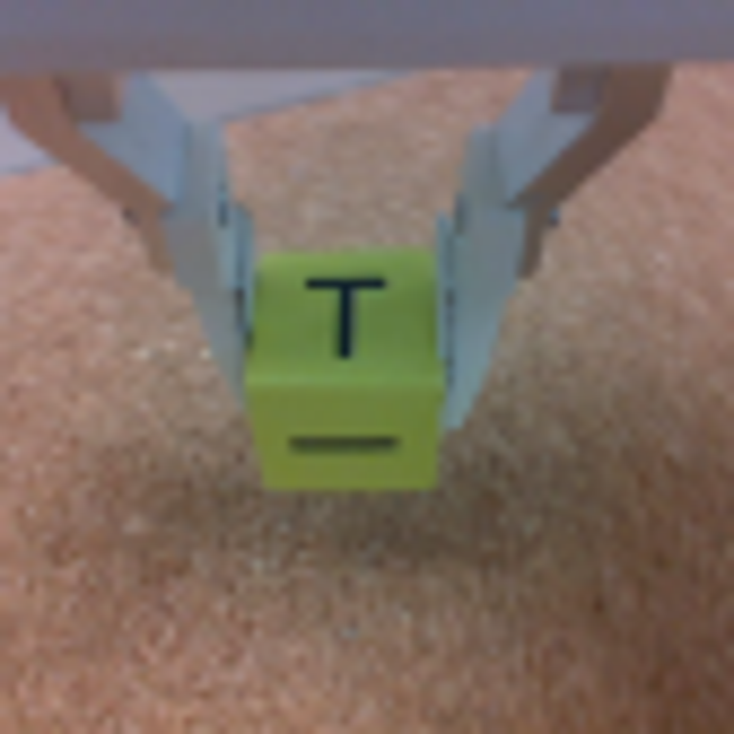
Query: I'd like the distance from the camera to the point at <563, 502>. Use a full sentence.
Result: The range from the camera to the point at <563, 502> is 23.2 cm.
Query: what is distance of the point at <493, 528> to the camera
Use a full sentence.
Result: From the viewpoint of this photo, the point at <493, 528> is 22.7 cm away.
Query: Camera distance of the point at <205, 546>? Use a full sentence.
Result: From the viewpoint of this photo, the point at <205, 546> is 22.5 cm away.
